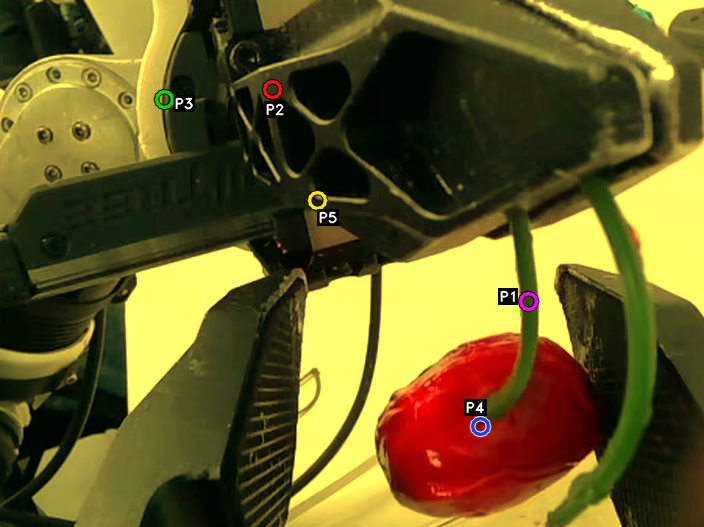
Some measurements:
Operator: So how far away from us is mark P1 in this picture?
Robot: Around 7.5 cm.
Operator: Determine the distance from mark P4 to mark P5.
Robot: Around 3.5 cm.
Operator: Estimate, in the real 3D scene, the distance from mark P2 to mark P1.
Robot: Around 4.1 cm.
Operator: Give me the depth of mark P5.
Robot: Around 7.7 cm.
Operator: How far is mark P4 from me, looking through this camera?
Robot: Around 7.7 cm.
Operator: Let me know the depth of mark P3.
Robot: Around 12.4 cm.
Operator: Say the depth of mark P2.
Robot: Around 7.4 cm.
